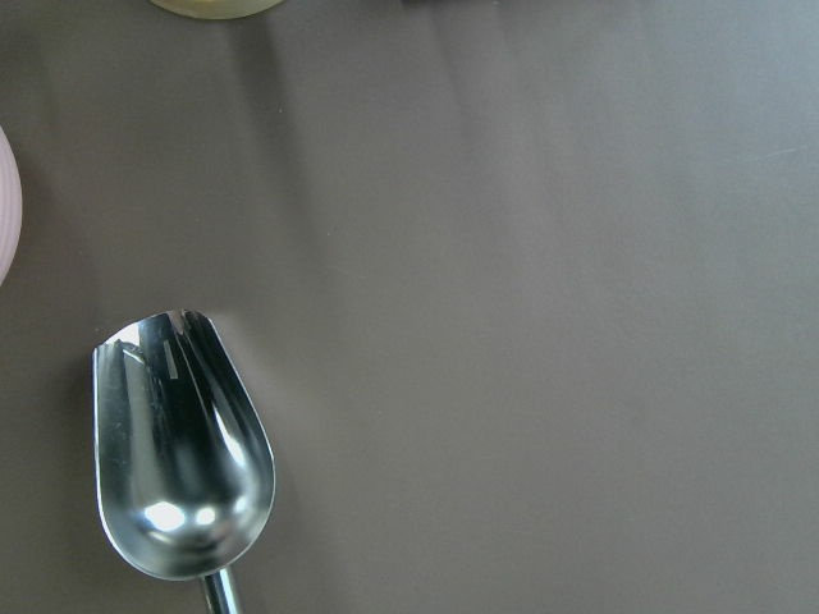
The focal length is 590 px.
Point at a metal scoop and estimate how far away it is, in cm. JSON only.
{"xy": [186, 473], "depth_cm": 33.0}
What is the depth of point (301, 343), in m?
0.362
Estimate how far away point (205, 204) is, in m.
0.359
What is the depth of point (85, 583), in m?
0.355
